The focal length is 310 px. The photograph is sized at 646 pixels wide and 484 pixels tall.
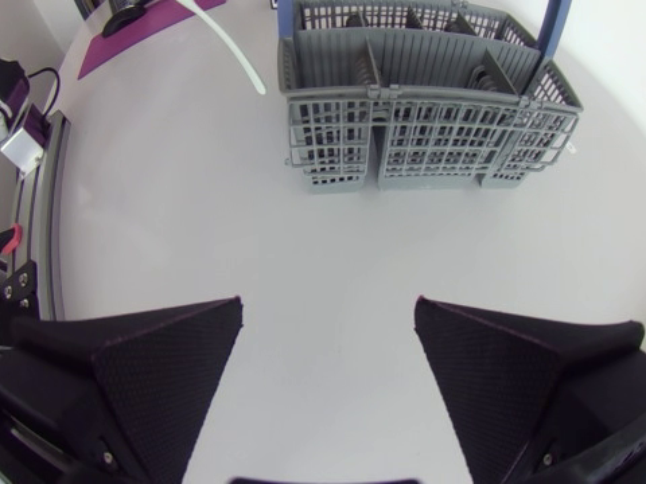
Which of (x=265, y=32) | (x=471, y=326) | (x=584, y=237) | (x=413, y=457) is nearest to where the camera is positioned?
(x=471, y=326)

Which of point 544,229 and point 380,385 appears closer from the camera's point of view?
point 380,385

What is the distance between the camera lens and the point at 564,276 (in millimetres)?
221

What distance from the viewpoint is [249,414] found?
201 mm

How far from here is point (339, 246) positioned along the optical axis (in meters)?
0.246

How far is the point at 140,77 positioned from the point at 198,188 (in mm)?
282

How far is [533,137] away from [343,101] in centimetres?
14.9

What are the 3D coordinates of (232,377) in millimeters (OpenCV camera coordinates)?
(-70, 104, 212)

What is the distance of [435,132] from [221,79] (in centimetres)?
29.1

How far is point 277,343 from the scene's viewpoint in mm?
221

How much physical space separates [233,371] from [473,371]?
190mm

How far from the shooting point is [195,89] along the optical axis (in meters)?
0.337

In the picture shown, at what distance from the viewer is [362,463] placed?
0.182 metres

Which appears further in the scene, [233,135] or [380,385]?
[233,135]

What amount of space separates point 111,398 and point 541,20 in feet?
2.508

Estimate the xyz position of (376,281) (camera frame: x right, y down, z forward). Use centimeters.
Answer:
(4.1, 3.1, 23.4)

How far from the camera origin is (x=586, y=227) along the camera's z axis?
236 millimetres

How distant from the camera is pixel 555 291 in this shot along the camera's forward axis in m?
0.217

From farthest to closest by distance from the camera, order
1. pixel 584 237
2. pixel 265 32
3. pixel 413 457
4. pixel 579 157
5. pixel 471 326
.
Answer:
pixel 265 32, pixel 579 157, pixel 584 237, pixel 413 457, pixel 471 326

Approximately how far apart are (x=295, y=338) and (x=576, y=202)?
318 mm

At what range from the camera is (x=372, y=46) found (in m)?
0.192

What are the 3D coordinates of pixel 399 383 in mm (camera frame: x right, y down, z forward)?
(55, 105, 204)

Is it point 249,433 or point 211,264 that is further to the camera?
point 211,264
